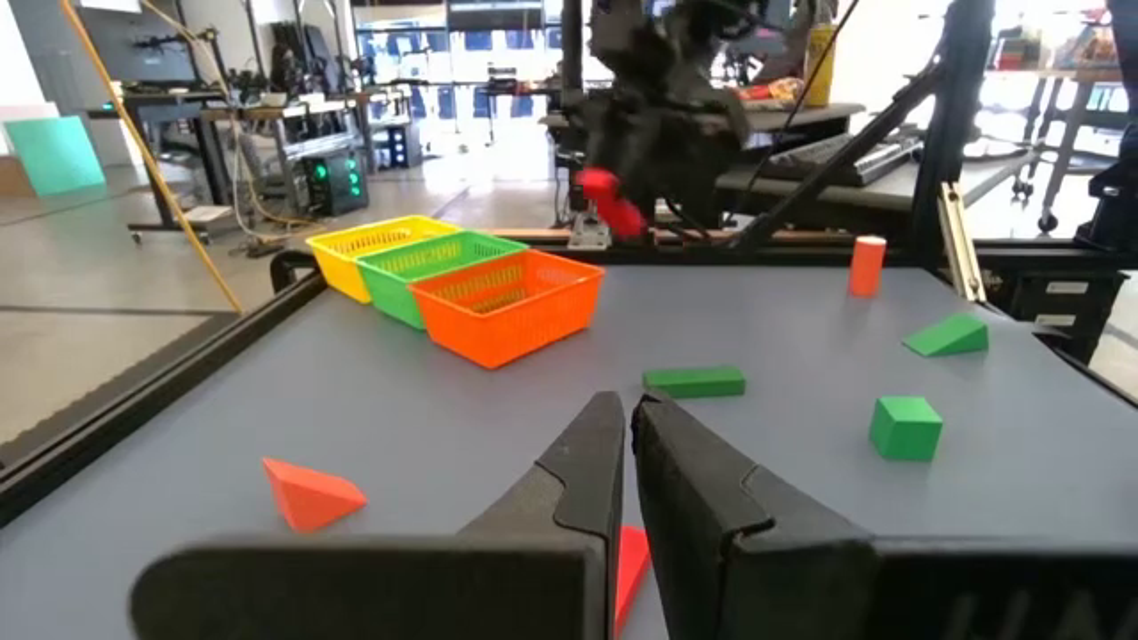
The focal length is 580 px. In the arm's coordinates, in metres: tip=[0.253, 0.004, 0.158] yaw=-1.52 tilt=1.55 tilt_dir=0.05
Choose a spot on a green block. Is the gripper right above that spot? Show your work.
Green block: pixel (907, 420)
Spot straight below the gripper: below the picture
Gap right in the picture ≈ 0.191 m
Gap up in the picture ≈ 0.213 m
Picture right, in the arm's axes = (cos(yaw), sin(yaw)) = (cos(-1.52), sin(-1.52)) = (0.051, -0.999)
Picture up, in the arm's axes = (-sin(yaw), cos(yaw)) = (0.999, 0.051)
Move = gap right * picture right + gap up * picture up = 0.191 * (0.051, -0.999) + 0.213 * (0.999, 0.051) = (0.223, -0.180) m
Target = tip + move = (0.253, 0.004) + (0.223, -0.180) = (0.476, -0.176) m
Distance to move = sqrt(0.223^2 + (-0.180)^2) = 0.287 m
Lined up (within 0.02 m)? 0.287 >= 0.02, so no
